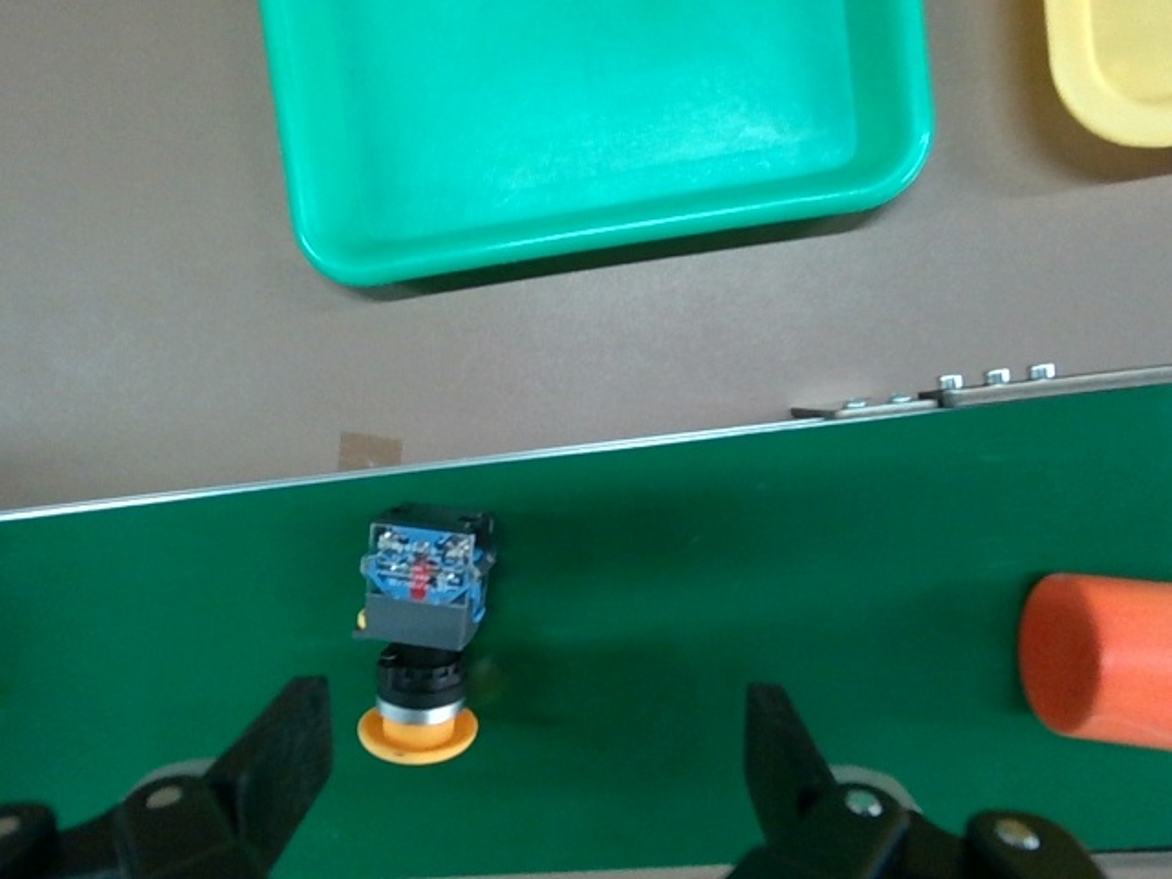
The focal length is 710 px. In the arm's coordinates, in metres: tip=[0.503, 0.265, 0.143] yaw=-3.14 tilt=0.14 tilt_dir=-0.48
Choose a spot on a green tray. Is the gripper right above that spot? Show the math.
Green tray: pixel (462, 132)
Where the gripper would land: (586, 605)
Gap right in the image ≈ -0.059 m
Gap up in the image ≈ 0.185 m
Image right, in the arm's axes = (cos(yaw), sin(yaw)) = (cos(-3.14), sin(-3.14)) = (-1.000, -0.002)
Image up, in the arm's axes = (-sin(yaw), cos(yaw)) = (0.002, -1.000)
Move = gap right × image right + gap up × image up = -0.059 × (-1.000, -0.002) + 0.185 × (0.002, -1.000) = (0.059, -0.185) m
New position = tip + move = (0.503, 0.265) + (0.059, -0.185) = (0.562, 0.080) m
Length of the move = √(0.059² + (-0.185)²) = 0.194 m
Lined up (within 0.02 m)? 0.194 ≥ 0.02, so no
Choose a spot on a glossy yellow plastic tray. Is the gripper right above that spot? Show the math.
Glossy yellow plastic tray: pixel (1108, 44)
Where the gripper would land: (586, 605)
Gap right in the image ≈ 0.196 m
Gap up in the image ≈ 0.204 m
Image right, in the arm's axes = (cos(yaw), sin(yaw)) = (cos(-3.14), sin(-3.14)) = (-1.000, -0.002)
Image up, in the arm's axes = (-sin(yaw), cos(yaw)) = (0.002, -1.000)
Move = gap right × image right + gap up × image up = 0.196 × (-1.000, -0.002) + 0.204 × (0.002, -1.000) = (-0.196, -0.204) m
New position = tip + move = (0.503, 0.265) + (-0.196, -0.204) = (0.307, 0.061) m
Length of the move = √((-0.196)² + (-0.204)²) = 0.283 m
Lined up (within 0.02 m)? 0.283 ≥ 0.02, so no
